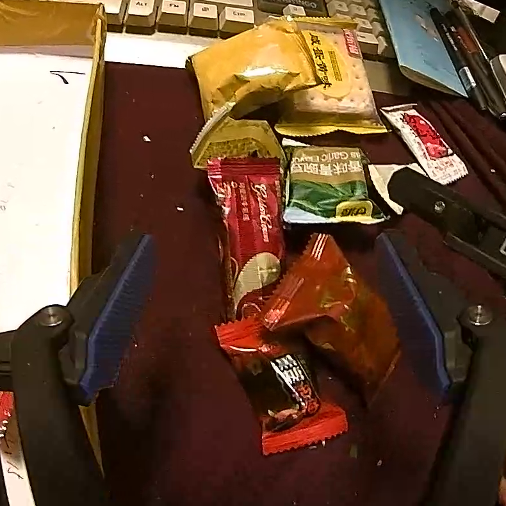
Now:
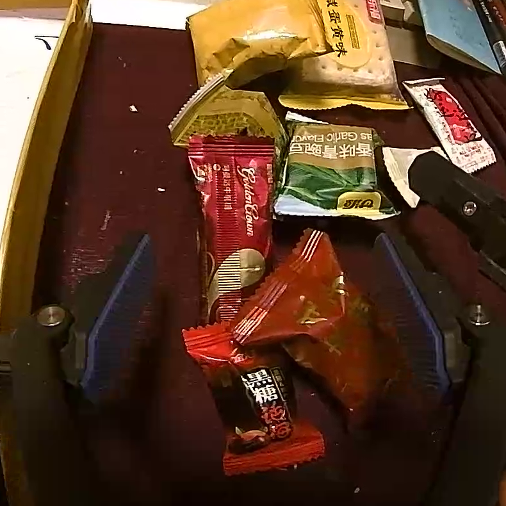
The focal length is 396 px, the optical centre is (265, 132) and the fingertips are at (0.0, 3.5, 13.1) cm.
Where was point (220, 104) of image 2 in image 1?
[227, 132]
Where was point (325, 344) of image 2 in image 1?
[342, 323]
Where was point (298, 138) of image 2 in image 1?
[297, 159]
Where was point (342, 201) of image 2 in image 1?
[340, 210]
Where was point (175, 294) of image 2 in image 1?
[202, 297]
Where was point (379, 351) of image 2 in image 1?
[386, 330]
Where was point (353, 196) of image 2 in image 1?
[349, 205]
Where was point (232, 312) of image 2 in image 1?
[256, 309]
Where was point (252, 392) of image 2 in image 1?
[281, 375]
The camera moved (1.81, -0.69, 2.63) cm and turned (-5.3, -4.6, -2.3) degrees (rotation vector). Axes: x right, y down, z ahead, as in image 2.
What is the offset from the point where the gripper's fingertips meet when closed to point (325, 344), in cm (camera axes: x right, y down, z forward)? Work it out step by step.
Same point in image 1: (342, 323)
Lens distortion: noticeable, but triangulation still works here
With the camera's turn undone = (342, 323) rotated by (5.3, 4.6, 2.3) degrees = (365, 286)
Shift in y = 286 − 344 = -58 px
Pixels from centre = 286 − 132 = 154 px
Depth = (focal length × move down − pixels from centre × move ahead) ÷ shift = (396 × (-0.69) − 154 × 2.63) ÷ (-58) = (-273.24 − 405.02) ÷ (-58) = -678.26 ÷ (-58) = 11.7 cm
Right of the camera ≈ 2.0 cm
Down from the camera ≈ 7.0 cm
From the fingertips = (right, down, depth) − fingertips = (2.0, 7.0, 11.7) − (0.0, 3.5, 13.1) = (2.0, 3.5, -1.4) cm
Between the fingers? no
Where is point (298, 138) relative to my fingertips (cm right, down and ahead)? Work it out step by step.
Same point in image 1: (297, 159)
Lens distortion: small
With the camera's turn undone = (297, 159) rotated by (5.3, 4.6, 2.3) degrees = (329, 124)
Shift in x = 329 − 298 = 31 px
Pixels from centre = 329 − 265 = 64 px
Depth = (focal length × move right − pixels from centre × move ahead) ÷ shift = (396 × 1.81 − 64 × 2.63) ÷ 31 = (716.76 − 168.32) ÷ 31 = 548.44 ÷ 31 = 17.7 cm
Right of the camera = (x − centre x) × depth ÷ focal length = (298 − 265) × 17.7 ÷ 396 = 1.5 cm
Down from the camera = (y − centre y) × depth ÷ focal length = (138 − 132) × 17.7 ÷ 396 = 0.3 cm
From the fingertips = (right, down, depth) − fingertips = (1.5, 0.3, 17.7) − (0.0, 3.5, 13.1) = (1.5, -3.2, 4.6) cm
Between the fingers? no
